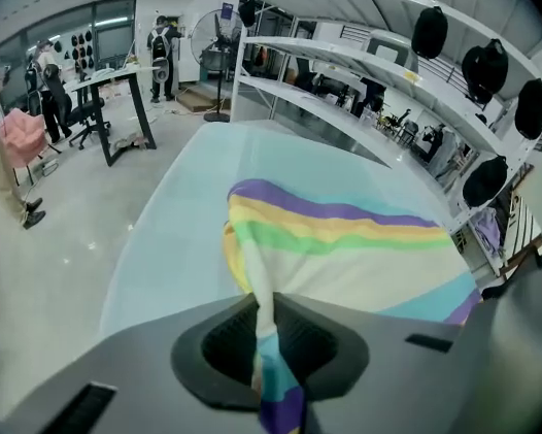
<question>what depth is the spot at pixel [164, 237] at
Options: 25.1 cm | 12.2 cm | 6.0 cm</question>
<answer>12.2 cm</answer>
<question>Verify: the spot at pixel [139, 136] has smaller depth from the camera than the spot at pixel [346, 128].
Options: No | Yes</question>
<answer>No</answer>
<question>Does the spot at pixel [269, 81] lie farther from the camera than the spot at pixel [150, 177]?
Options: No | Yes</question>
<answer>Yes</answer>
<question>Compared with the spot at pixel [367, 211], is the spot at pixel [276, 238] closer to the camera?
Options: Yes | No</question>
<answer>Yes</answer>
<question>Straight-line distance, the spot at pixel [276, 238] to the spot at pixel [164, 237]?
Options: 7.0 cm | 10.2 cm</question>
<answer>10.2 cm</answer>
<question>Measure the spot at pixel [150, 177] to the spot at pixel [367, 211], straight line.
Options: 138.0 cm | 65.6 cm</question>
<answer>138.0 cm</answer>
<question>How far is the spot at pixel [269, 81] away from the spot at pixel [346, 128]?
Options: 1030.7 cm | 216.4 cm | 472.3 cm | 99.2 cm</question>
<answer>99.2 cm</answer>
